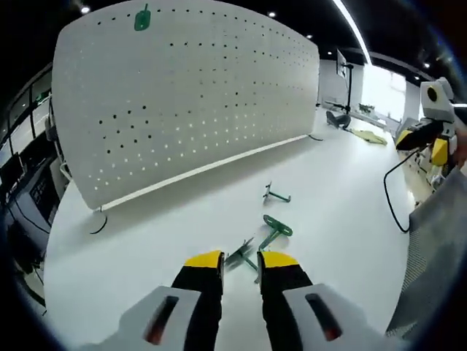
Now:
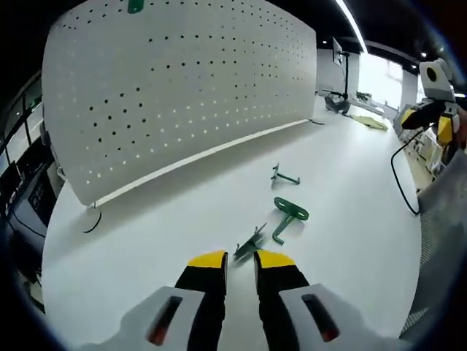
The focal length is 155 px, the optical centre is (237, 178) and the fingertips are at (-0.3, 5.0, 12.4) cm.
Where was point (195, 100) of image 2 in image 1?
[197, 118]
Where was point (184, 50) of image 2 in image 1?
[188, 69]
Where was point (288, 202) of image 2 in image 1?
[275, 220]
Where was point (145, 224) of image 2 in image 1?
[149, 231]
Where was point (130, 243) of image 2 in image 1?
[135, 246]
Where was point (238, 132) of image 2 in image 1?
[237, 148]
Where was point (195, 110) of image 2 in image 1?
[197, 128]
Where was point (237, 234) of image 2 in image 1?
[227, 244]
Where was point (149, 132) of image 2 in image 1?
[154, 147]
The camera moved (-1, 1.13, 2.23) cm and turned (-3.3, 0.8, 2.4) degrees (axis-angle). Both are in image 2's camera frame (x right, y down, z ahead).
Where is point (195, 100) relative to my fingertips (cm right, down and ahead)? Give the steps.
Same point in image 1: (197, 118)
Lens distortion: too large to triangulate
Depth ≈ 23.2 cm
Right of the camera ≈ -7.1 cm
Down from the camera ≈ -13.3 cm
Offset = (right, down, depth) - fingertips = (-7.1, -13.3, 23.2) - (-0.3, 5.0, 12.4) = (-6.8, -18.3, 10.8) cm
Between the fingers? no
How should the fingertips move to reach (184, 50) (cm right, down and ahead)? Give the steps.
Same point in image 1: (188, 69)
Lens distortion: too large to triangulate
Depth ≈ 17.0 cm
Right of the camera ≈ -8.4 cm
Down from the camera ≈ -20.2 cm
Offset = (right, down, depth) - fingertips = (-8.4, -20.2, 17.0) - (-0.3, 5.0, 12.4) = (-8.1, -25.2, 4.6) cm
Between the fingers? no
